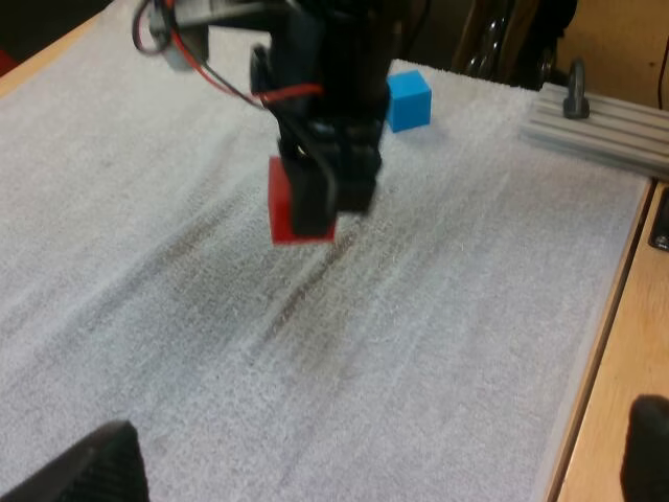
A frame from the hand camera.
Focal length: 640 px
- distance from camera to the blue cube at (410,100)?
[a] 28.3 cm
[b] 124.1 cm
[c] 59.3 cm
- c
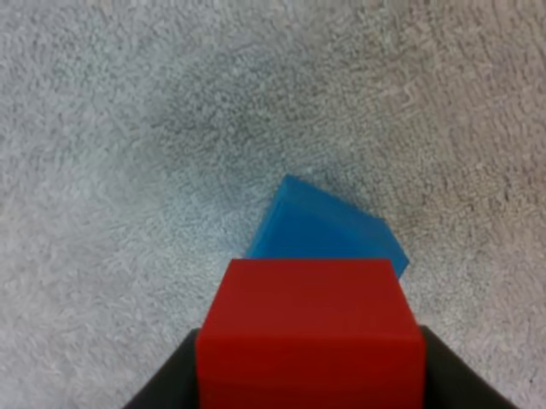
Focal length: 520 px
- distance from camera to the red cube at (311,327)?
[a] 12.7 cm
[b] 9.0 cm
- b
